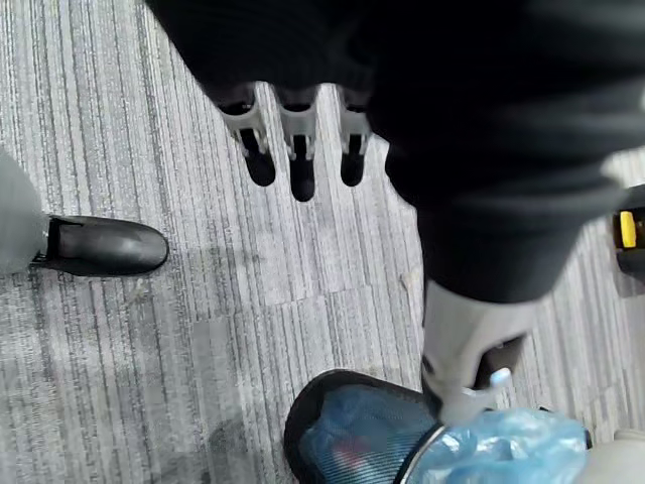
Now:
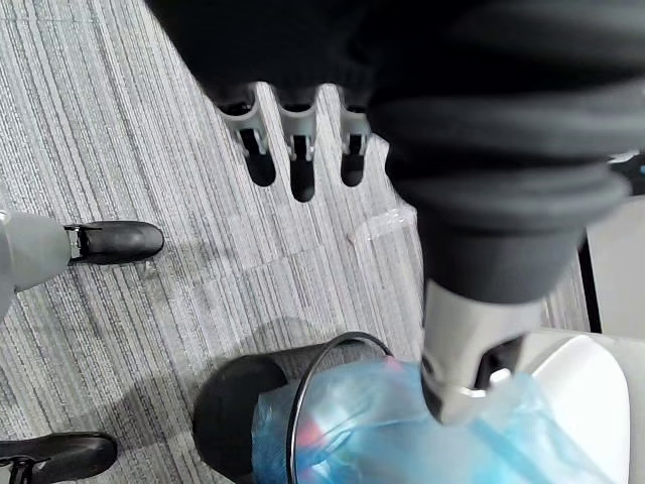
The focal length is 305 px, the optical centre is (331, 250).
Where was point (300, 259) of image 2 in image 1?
[340, 301]
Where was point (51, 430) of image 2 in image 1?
out of view
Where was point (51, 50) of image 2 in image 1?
[77, 2]
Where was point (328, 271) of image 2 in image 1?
[373, 321]
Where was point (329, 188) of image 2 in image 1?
[385, 215]
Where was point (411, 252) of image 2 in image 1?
hidden
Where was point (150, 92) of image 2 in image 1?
hidden
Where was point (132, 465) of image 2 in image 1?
out of view
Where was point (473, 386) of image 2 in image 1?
on the gripper
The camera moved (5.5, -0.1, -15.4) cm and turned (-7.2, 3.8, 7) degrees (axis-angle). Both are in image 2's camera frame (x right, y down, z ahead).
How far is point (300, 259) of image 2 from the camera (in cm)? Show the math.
Match in image 1: (340, 301)
Lens distortion: small
With the camera's turn undone = (340, 301) rotated by (7.2, -3.8, -7) degrees = (324, 262)
Disparity in x = 324 - 300 = 24 px
Pixels from centre = 324 - 331 = -7 px
Depth = (focal length × move right - pixels from centre × move ahead) / disparity = (305 × 5.5 - (-7) × (-15.4)) / 24 = (1677.5 - 107.8) / 24 = 1569.7 / 24 = 65.4 cm
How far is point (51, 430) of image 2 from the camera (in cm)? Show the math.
Match in image 1: out of view, so can't triangulate
Depth ≈ 44.5 cm
